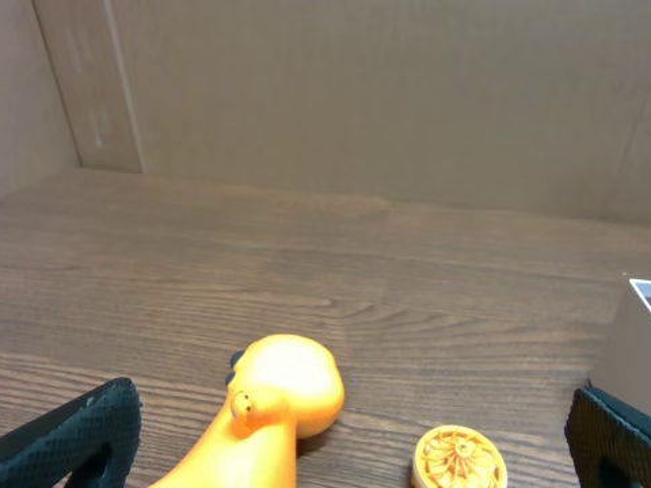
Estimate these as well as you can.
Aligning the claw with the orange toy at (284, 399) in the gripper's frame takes 3.8 centimeters left and 10.2 centimeters down.
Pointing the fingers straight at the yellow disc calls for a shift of 5.7 centimeters right and 14.5 centimeters down.
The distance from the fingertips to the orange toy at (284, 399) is 14.9 centimeters.
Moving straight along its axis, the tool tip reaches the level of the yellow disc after 10.1 centimeters.
